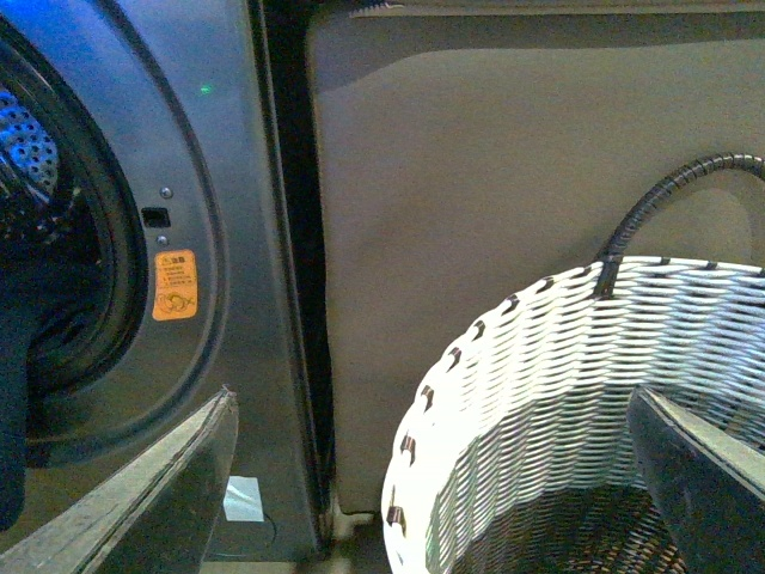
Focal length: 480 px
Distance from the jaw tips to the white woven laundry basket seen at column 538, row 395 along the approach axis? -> roughly 0.204 meters
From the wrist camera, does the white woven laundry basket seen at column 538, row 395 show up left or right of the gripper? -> right
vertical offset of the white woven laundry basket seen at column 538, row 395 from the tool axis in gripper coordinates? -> 0.184 meters down
